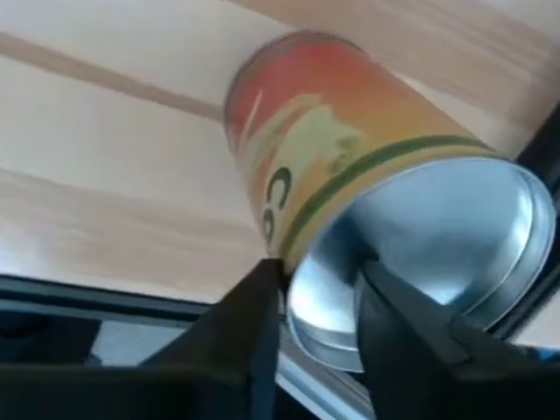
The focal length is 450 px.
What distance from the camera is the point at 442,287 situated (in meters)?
0.107

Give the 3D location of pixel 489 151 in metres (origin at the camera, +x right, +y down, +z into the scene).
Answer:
(0.041, -0.012, 0.087)

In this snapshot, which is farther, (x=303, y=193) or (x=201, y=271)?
(x=201, y=271)

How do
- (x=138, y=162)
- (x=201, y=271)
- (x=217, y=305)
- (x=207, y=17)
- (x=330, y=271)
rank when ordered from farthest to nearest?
(x=201, y=271), (x=138, y=162), (x=207, y=17), (x=330, y=271), (x=217, y=305)

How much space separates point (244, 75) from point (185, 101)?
26mm

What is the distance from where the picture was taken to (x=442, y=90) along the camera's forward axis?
0.548ft

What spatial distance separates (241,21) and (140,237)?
98 millimetres

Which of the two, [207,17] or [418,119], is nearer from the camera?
[418,119]

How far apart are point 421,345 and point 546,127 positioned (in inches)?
5.85

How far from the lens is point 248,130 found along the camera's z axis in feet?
0.399

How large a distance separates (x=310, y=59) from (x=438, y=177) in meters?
0.057

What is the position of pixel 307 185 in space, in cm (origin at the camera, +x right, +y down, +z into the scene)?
(0.6, -0.5, 9.0)

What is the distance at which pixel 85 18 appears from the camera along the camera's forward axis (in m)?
0.145

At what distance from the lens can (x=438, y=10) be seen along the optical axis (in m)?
0.152

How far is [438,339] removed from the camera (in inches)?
2.60

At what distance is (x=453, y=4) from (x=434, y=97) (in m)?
0.033

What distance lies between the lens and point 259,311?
0.075m

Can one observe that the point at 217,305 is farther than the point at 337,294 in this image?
No

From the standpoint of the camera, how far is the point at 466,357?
0.201ft

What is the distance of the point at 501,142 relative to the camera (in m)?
0.180

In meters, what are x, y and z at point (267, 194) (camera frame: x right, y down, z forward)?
(-0.003, -0.004, 0.102)

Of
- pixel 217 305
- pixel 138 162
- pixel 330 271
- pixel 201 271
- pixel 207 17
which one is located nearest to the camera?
pixel 217 305

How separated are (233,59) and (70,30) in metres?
0.056
